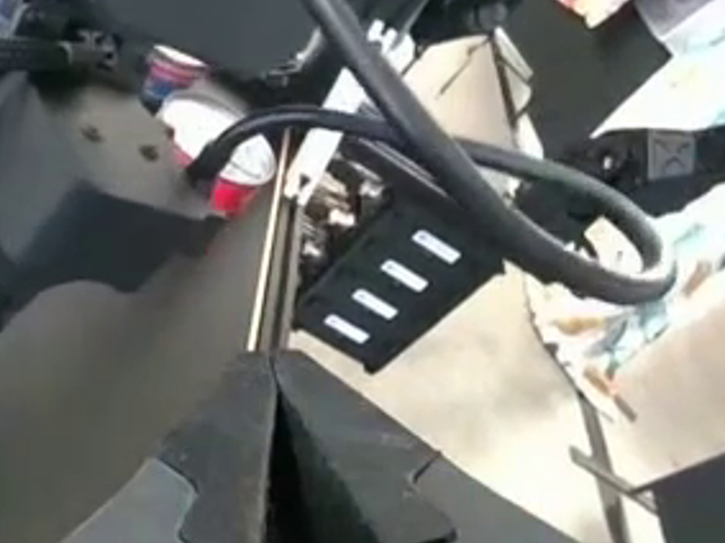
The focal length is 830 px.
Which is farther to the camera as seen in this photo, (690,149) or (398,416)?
(398,416)

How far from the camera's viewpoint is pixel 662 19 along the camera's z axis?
3.342 metres

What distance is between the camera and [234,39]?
0.190 meters

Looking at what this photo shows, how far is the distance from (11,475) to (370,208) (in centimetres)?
46.9

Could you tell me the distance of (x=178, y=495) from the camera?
66mm

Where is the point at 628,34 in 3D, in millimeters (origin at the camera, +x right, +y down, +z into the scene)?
(1023, -937, 3491)

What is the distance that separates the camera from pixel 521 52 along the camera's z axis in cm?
407.3

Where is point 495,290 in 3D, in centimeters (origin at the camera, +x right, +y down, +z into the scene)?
(39.4, 5.7, 270.0)

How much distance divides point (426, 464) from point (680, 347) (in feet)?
11.301

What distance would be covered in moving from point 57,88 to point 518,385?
2.288 m

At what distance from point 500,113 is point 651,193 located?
10.277 feet

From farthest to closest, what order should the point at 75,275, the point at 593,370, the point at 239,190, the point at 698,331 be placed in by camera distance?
1. the point at 698,331
2. the point at 593,370
3. the point at 239,190
4. the point at 75,275

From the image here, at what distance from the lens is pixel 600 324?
2.693m

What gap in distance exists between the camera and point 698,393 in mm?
3136

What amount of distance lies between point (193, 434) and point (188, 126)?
48.0 centimetres

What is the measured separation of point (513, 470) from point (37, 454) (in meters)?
1.900

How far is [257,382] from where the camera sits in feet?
0.302

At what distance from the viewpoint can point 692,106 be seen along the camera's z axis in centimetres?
298.2

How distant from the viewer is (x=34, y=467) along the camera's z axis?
344 mm

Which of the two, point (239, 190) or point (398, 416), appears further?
point (398, 416)

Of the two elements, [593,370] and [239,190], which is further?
[593,370]

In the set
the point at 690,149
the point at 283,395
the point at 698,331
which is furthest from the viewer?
the point at 698,331

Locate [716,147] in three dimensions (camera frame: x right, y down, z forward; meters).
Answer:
(0.265, -0.096, 0.696)
